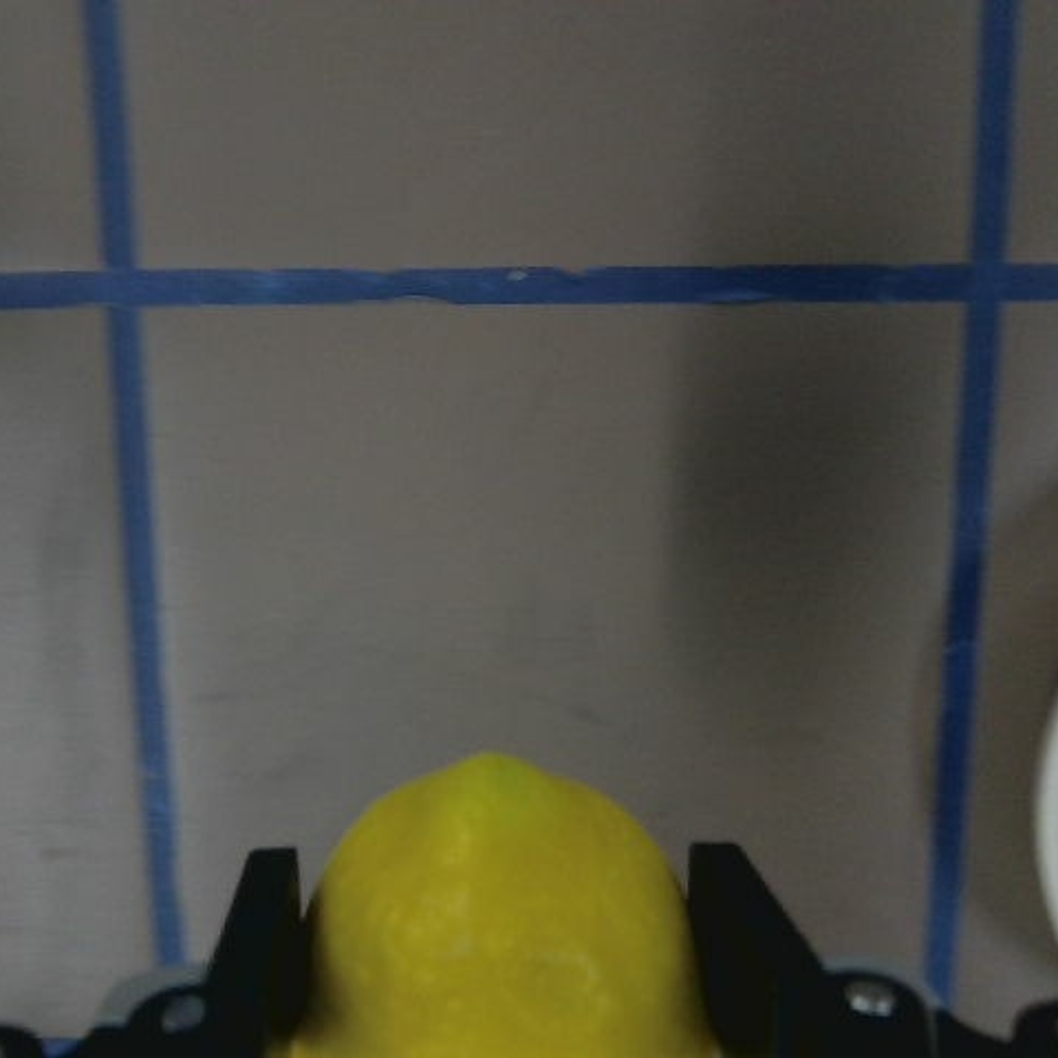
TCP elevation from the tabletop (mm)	144
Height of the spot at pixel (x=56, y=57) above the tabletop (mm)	0
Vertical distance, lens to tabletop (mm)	291
